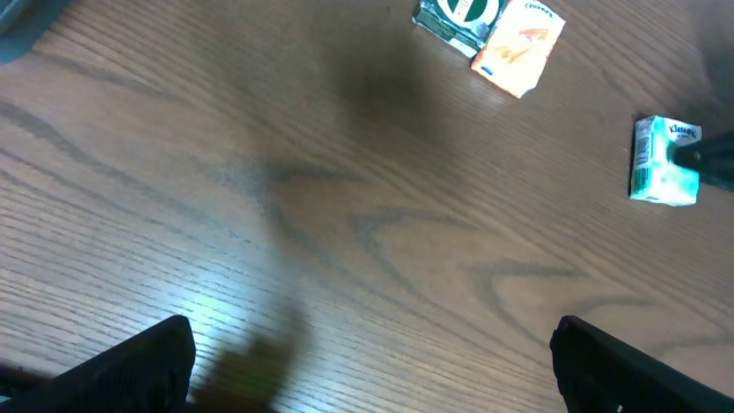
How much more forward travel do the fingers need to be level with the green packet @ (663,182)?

Close to 240 millimeters.

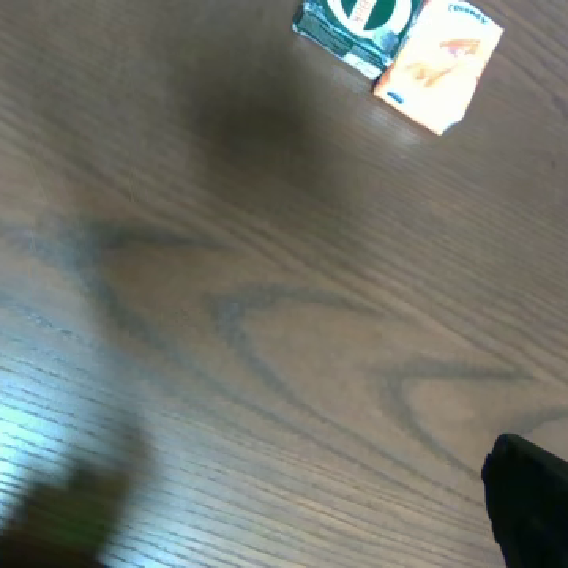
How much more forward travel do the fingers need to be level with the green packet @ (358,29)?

Close to 256 millimeters.

